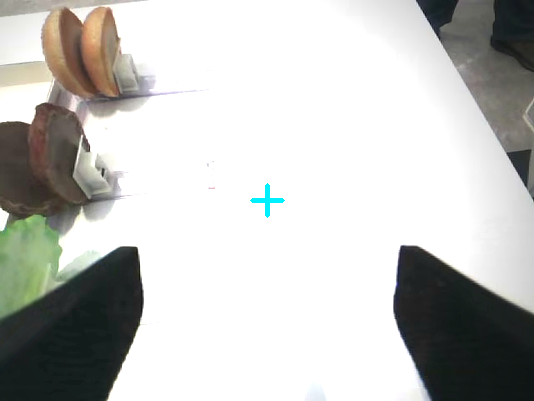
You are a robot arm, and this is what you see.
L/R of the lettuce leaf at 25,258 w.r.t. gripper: left
